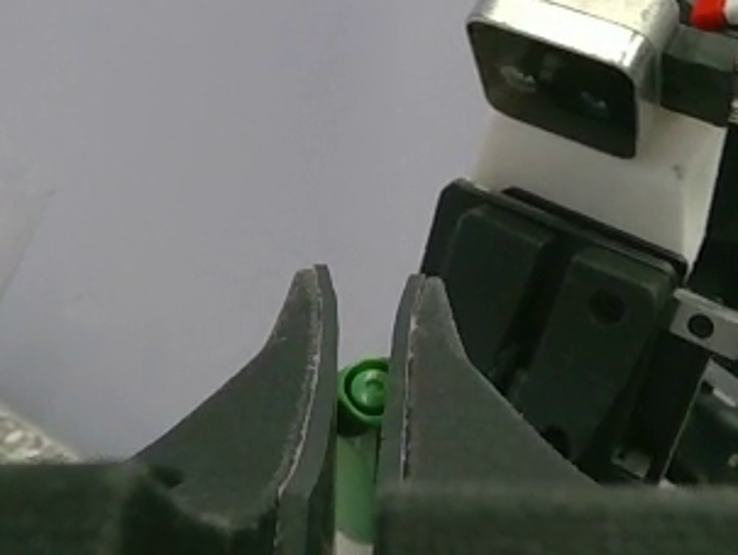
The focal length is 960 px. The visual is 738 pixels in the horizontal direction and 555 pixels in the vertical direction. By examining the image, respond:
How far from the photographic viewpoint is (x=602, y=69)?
19.5 cm

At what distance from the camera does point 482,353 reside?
0.222 m

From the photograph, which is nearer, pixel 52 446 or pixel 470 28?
pixel 470 28

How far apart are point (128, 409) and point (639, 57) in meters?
0.805

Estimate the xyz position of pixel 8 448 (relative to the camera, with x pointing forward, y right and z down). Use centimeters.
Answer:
(83.5, -30.1, 14.2)

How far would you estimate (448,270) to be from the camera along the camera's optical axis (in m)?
0.226

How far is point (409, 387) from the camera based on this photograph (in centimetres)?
9.9

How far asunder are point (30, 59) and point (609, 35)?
78.3 centimetres

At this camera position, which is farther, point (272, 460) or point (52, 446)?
point (52, 446)

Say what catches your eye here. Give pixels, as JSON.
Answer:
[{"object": "green cap", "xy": [360, 399]}]

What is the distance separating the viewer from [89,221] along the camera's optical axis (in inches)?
35.28

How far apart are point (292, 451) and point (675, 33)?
0.151 m

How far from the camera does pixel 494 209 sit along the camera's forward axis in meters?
0.225

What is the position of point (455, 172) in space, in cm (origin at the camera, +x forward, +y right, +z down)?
(83.3, 7.6, -9.2)

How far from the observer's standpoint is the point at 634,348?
207mm

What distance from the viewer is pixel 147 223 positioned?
34.91 inches

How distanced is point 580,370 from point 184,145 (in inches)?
27.60

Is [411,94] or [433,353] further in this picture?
[411,94]
